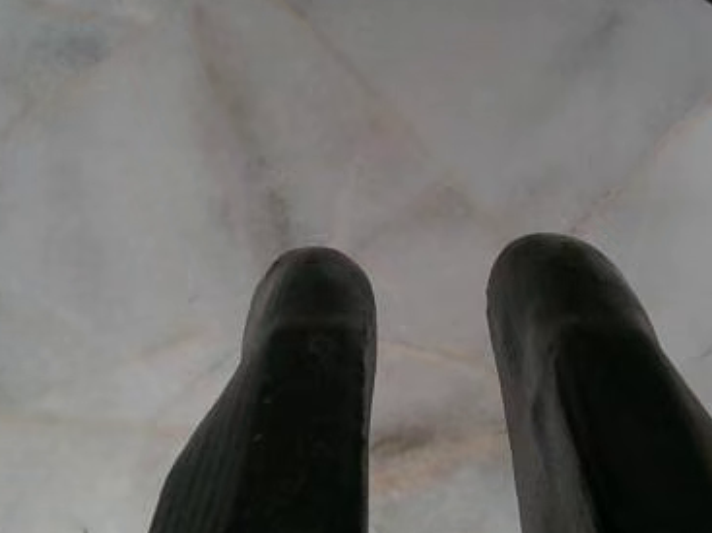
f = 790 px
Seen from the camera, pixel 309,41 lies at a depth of 737mm.
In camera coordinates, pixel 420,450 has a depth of 657mm.
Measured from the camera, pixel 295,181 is 711mm away.
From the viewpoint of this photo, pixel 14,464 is 697mm away.
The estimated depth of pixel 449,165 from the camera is 699mm.
